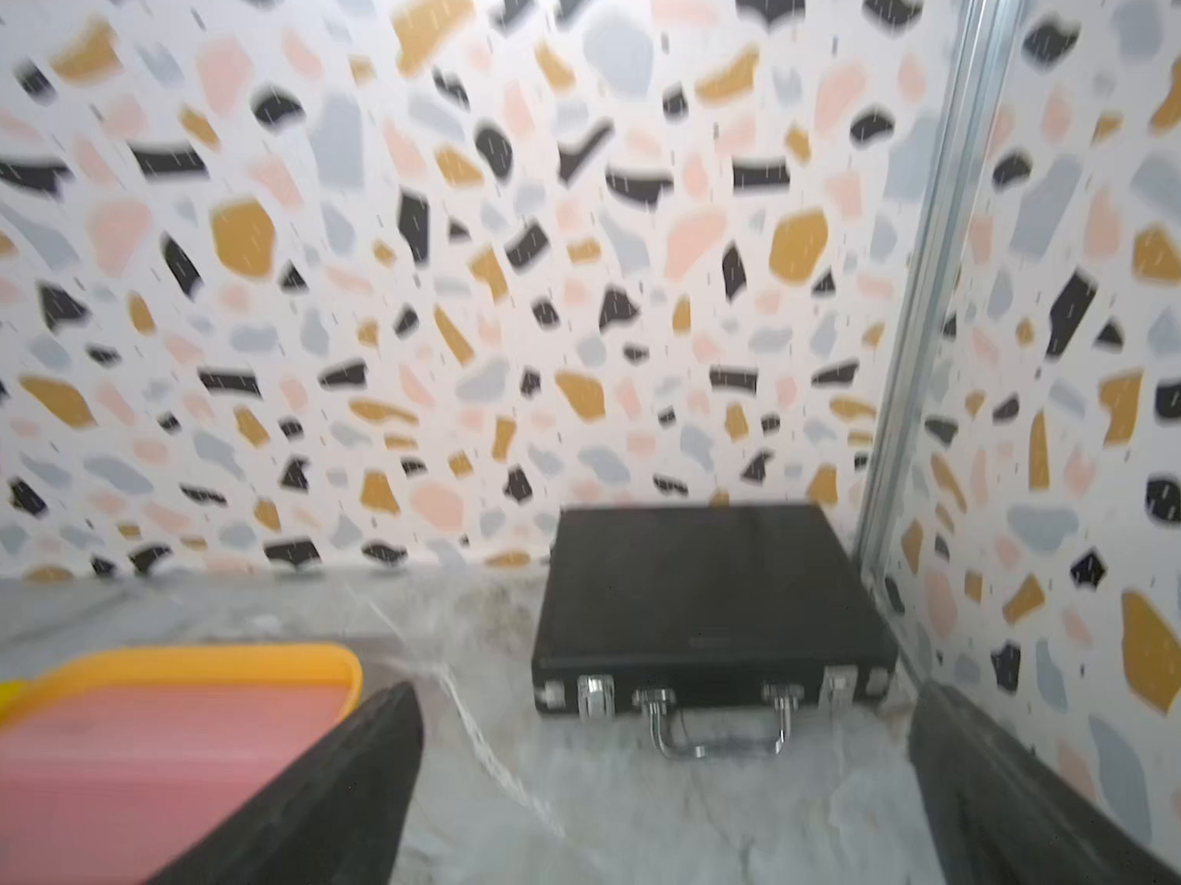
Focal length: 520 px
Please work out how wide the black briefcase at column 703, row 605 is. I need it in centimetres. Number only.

28.5

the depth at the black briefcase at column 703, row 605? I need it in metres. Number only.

0.441

